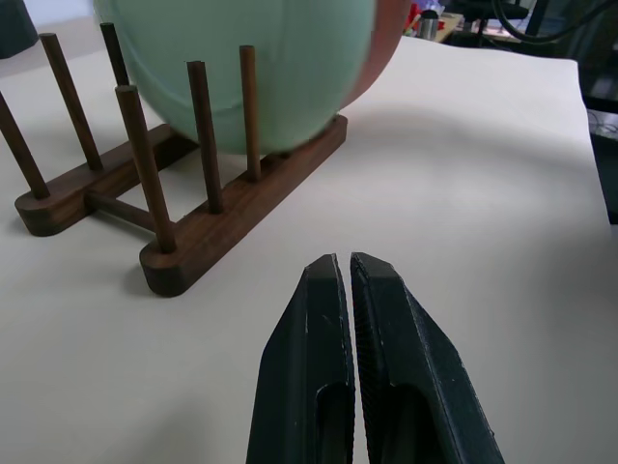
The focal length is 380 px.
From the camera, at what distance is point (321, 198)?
259 mm

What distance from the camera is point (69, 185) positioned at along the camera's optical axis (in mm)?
234

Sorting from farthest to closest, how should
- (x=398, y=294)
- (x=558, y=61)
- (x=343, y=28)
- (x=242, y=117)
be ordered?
(x=558, y=61)
(x=242, y=117)
(x=343, y=28)
(x=398, y=294)

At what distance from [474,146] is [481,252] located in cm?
14.5

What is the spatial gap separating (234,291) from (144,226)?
0.071 meters

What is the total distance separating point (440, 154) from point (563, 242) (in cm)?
11.9

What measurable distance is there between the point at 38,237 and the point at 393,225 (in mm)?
209

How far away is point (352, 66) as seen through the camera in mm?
210

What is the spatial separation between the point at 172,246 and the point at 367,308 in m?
0.137

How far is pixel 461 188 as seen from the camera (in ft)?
0.899

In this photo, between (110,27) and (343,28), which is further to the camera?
(110,27)

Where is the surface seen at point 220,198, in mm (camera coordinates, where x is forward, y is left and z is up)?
(211, 47, 18)

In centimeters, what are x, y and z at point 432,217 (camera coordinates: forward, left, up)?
(24.6, -8.0, 0.9)

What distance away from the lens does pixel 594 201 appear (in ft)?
0.884

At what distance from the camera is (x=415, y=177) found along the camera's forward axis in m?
0.284

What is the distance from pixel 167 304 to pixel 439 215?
171 millimetres

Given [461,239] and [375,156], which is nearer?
[461,239]

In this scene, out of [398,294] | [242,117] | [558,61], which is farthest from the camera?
[558,61]

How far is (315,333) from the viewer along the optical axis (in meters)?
0.068

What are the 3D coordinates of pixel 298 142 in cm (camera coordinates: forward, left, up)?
(24.8, 0.5, 5.8)

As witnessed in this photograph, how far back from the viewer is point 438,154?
1.032ft

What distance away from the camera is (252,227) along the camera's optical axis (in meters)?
0.233

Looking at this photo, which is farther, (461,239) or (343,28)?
(461,239)
